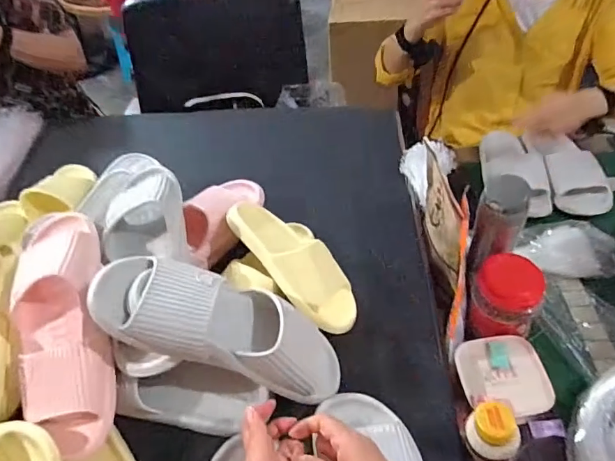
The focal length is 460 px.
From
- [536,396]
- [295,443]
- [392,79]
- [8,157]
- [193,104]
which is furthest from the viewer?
[193,104]

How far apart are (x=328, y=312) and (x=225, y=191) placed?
0.923 feet

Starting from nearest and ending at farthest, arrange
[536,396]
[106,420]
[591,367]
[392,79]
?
[106,420], [536,396], [591,367], [392,79]

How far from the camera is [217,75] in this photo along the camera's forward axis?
1273mm

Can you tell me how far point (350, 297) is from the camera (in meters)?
0.65

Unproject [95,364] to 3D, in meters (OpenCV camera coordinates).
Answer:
(-0.243, 0.154, 0.524)

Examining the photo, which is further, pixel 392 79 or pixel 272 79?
pixel 272 79

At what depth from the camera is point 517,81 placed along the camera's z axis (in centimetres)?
103.1

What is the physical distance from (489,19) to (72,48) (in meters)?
1.01

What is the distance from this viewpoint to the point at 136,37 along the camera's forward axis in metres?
1.24

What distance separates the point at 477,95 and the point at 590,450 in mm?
763

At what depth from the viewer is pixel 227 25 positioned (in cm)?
121.3

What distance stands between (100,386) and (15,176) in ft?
2.13

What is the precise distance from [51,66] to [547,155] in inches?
47.09

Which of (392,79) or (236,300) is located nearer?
(236,300)

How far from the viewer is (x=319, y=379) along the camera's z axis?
0.58 metres

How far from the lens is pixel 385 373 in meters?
0.59

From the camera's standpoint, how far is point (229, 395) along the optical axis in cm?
57.9

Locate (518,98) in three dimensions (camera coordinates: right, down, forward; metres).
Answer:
(0.482, -0.302, 1.043)

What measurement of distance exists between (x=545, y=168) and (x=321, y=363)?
24.30 inches

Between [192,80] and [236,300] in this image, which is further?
[192,80]

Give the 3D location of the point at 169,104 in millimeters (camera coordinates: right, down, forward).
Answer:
(-396, -362, 1305)

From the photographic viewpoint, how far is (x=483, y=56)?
3.367ft
